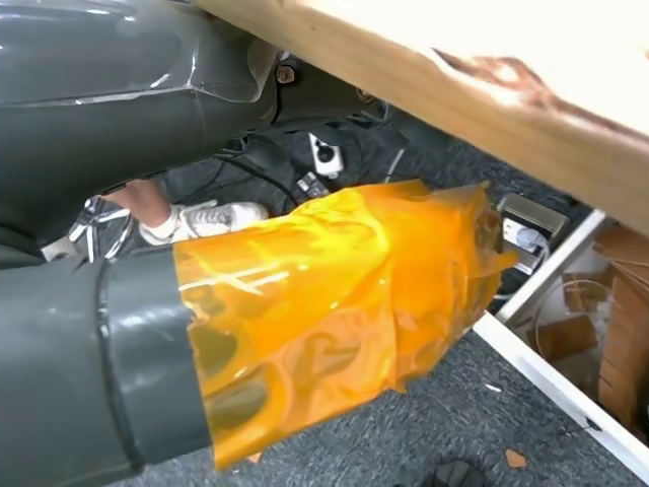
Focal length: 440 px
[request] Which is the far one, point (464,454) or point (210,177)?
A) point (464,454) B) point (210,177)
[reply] B
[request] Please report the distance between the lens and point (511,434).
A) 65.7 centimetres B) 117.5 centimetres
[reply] A
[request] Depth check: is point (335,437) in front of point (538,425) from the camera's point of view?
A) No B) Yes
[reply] A
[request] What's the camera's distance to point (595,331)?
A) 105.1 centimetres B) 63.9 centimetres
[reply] B
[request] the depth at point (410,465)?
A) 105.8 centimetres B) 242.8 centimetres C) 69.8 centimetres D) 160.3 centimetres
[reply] C
